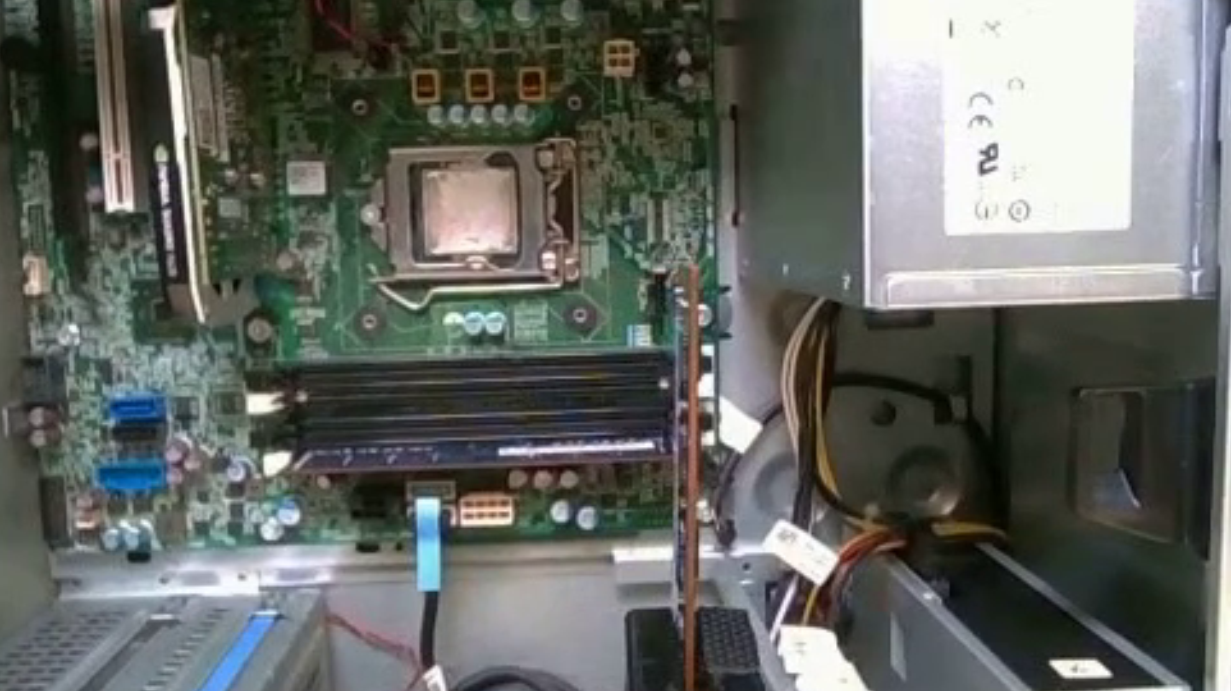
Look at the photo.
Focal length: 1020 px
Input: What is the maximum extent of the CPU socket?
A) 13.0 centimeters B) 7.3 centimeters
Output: B) 7.3 centimeters
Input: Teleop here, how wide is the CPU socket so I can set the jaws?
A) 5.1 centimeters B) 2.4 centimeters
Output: A) 5.1 centimeters
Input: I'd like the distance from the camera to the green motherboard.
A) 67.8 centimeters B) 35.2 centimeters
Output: B) 35.2 centimeters
